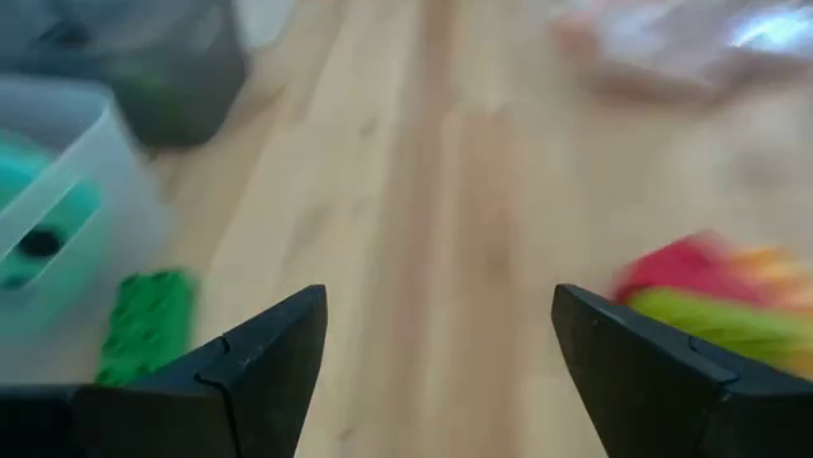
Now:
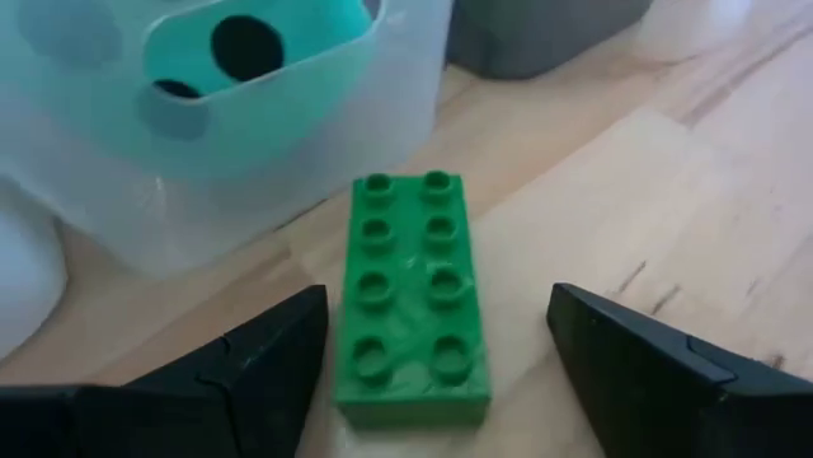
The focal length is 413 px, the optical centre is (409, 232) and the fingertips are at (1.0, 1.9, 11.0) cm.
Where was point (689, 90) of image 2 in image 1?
[295, 105]
